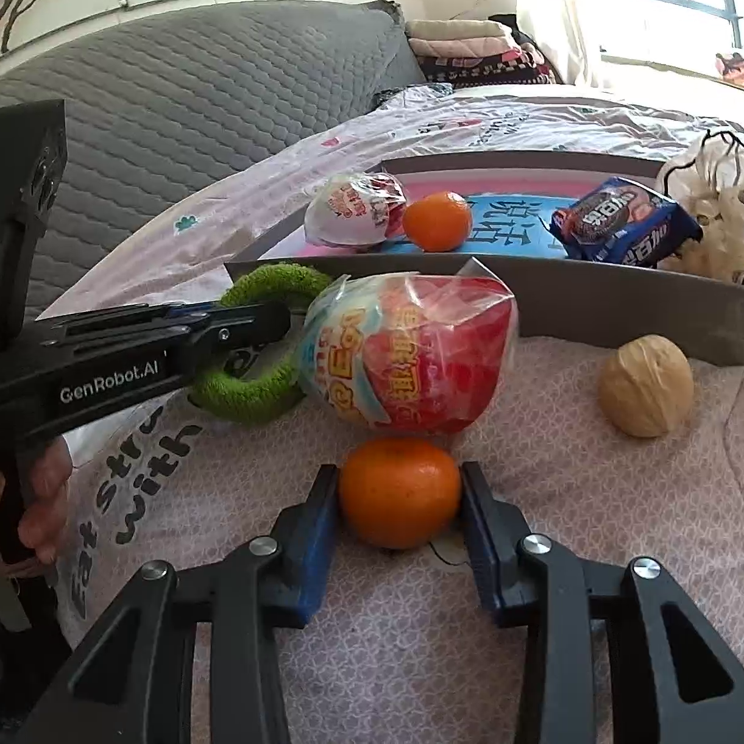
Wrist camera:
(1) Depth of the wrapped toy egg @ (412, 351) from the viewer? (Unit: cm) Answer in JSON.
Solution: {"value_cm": 10.0}
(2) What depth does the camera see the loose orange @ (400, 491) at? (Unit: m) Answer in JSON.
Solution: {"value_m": 0.098}
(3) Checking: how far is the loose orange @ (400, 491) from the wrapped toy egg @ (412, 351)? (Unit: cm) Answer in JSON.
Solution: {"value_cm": 3.8}
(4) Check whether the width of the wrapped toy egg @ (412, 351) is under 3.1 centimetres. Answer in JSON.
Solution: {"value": false}
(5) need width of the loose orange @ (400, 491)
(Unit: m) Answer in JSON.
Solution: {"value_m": 0.035}
